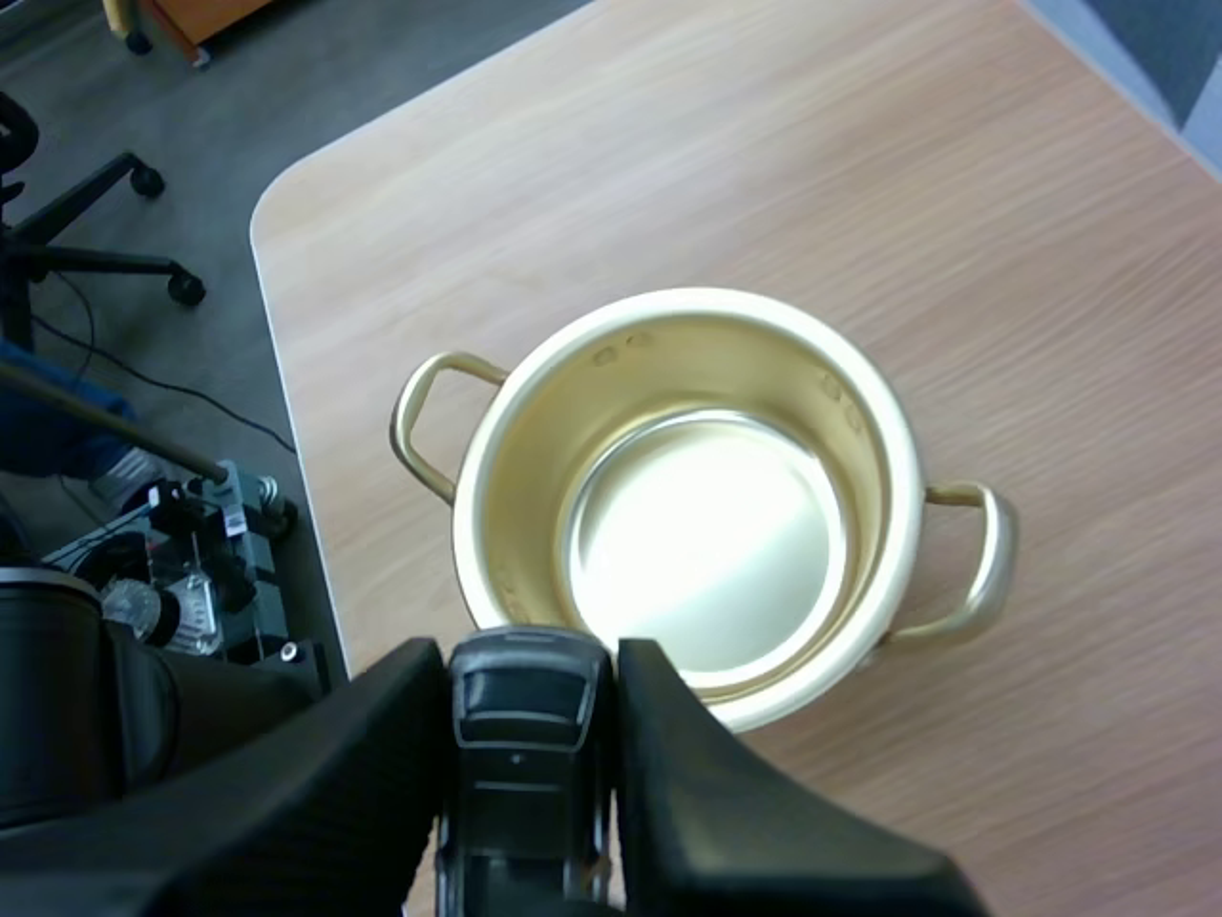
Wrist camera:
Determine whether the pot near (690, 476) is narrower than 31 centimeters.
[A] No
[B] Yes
B
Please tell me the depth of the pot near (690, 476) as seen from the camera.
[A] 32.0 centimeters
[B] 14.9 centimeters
A
